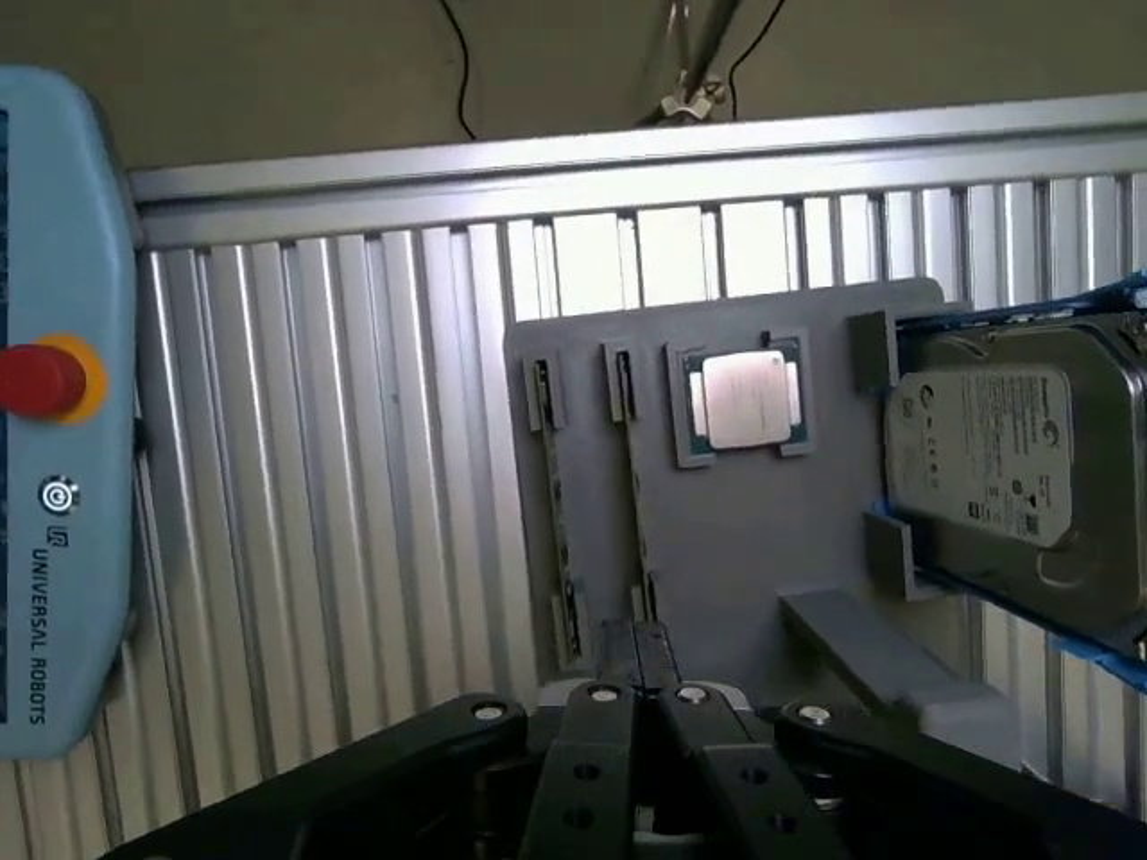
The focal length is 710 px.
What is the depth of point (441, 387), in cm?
33.5
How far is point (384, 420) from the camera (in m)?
0.337
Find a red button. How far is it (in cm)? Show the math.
Pixel: (42, 377)
Edges: (43, 344), (43, 416)
Size in the image = 416 - 344 = 72 px
Physical size ≈ 2.8 cm
Depth = focal length * physical size / size in the image = 710 * 2.8 / 72 = 27.6 cm
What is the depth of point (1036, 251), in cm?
33.9
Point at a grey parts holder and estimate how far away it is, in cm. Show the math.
Pixel: (642, 533)
Edges: (721, 301), (762, 695)
Size in the image = sqrt((762 - 721)^2 + (695 - 301)^2) = 396 px
Physical size ≈ 19.1 cm
Depth = focal length * physical size / size in the image = 710 * 19.1 / 396 = 34.2 cm
